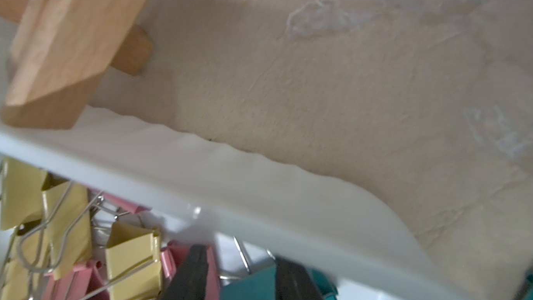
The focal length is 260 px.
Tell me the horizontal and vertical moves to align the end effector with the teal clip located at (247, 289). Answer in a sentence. You point straight at the teal clip located at (247, 289) after moving 0cm to the right and 4cm down.
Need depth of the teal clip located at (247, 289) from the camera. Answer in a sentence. The distance from the camera to the teal clip located at (247, 289) is 13cm.
